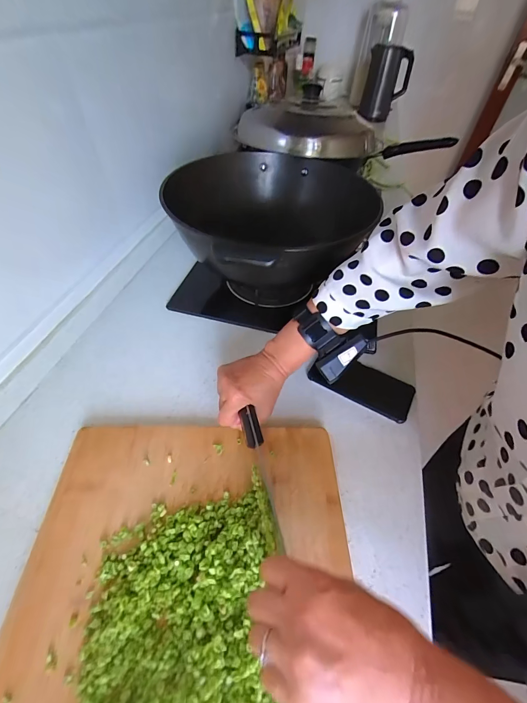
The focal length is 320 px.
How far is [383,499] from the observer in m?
0.410

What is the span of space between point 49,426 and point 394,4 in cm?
217.0

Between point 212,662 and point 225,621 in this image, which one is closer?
point 212,662

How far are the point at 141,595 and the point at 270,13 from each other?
149.6 centimetres

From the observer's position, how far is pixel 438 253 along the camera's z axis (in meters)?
0.293

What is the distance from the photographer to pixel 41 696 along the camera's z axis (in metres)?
0.272

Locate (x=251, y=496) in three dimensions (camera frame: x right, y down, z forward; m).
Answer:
(-0.014, 0.173, 0.376)

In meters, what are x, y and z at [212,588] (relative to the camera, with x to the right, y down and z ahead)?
(-0.051, 0.235, 0.313)

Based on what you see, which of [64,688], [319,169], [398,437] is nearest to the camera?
[64,688]

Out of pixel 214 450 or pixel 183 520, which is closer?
pixel 183 520

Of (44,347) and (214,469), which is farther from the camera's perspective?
(44,347)

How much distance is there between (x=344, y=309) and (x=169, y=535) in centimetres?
32.4

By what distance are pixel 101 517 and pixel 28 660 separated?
121mm

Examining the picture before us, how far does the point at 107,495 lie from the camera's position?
377 millimetres

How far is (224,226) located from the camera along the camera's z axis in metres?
0.749

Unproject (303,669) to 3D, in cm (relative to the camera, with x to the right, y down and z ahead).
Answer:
(2.4, 19.2, 19.0)

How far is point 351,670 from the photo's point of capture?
191 mm

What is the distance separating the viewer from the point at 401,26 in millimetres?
1330

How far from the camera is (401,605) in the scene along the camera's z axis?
34.3 cm

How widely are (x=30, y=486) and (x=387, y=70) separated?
186.0 cm

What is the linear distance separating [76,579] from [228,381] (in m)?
0.257

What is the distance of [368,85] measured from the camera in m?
1.400

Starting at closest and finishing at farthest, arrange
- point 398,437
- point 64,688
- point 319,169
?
point 64,688, point 398,437, point 319,169
